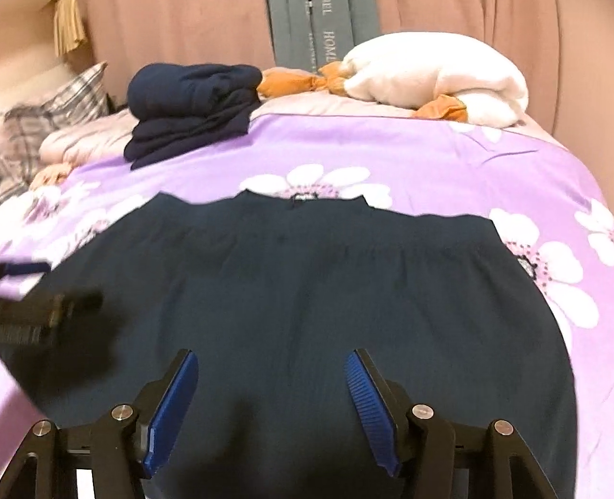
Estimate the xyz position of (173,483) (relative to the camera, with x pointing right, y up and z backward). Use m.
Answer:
(-0.074, -0.135, -0.119)

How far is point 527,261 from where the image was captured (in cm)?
27.9

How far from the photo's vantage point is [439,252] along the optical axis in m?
0.25

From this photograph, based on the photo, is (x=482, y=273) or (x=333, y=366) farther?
(x=482, y=273)

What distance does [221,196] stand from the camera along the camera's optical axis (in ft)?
1.39

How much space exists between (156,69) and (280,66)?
0.70 metres

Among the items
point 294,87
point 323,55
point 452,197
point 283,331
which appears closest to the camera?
point 283,331

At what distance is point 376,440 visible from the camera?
7.5 centimetres

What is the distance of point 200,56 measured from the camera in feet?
3.62

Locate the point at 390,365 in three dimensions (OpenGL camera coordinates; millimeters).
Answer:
(56, -74, -176)

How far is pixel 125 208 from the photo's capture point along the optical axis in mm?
427

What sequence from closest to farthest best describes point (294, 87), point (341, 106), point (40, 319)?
point (40, 319), point (341, 106), point (294, 87)

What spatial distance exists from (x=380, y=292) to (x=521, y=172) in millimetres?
461

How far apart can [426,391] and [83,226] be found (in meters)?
0.54

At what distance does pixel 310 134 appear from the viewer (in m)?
0.55

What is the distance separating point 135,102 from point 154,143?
0.15 metres

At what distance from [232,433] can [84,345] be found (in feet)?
0.54

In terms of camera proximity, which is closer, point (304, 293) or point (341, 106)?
point (304, 293)

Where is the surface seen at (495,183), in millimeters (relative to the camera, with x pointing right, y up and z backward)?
(330, 122, -433)

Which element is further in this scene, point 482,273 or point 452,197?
point 452,197

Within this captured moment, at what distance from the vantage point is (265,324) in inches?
8.39

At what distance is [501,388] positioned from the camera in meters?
0.14

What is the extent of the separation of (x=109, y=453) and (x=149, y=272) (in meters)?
0.25
